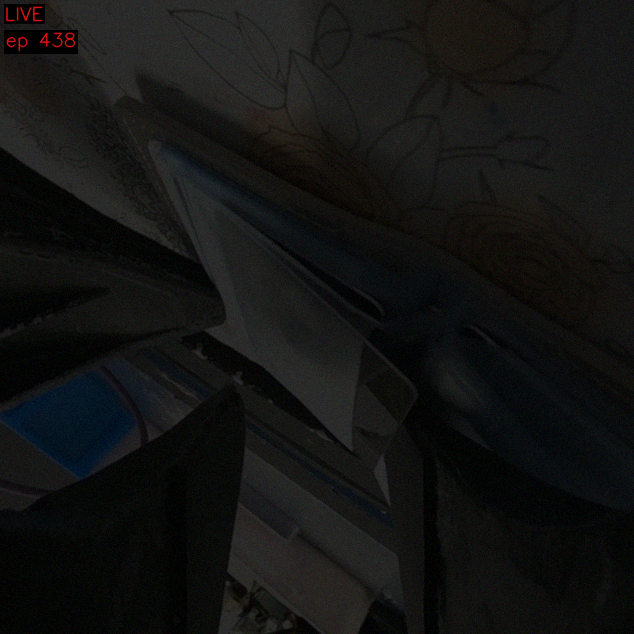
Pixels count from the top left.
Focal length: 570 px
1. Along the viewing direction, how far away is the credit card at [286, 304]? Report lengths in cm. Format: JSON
{"value_cm": 13.1}
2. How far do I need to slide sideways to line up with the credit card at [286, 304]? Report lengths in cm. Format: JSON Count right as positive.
{"right_cm": -0.6}
